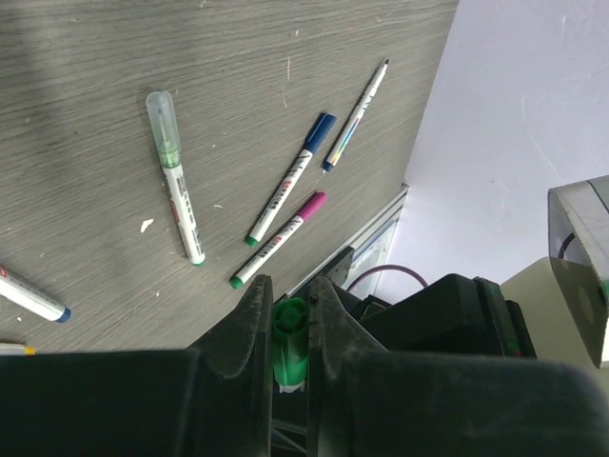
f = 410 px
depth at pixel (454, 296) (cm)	14.5
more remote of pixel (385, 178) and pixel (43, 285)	pixel (385, 178)
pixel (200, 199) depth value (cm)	28.6
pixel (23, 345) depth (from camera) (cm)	21.5
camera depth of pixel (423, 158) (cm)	71.3
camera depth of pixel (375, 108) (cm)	47.6
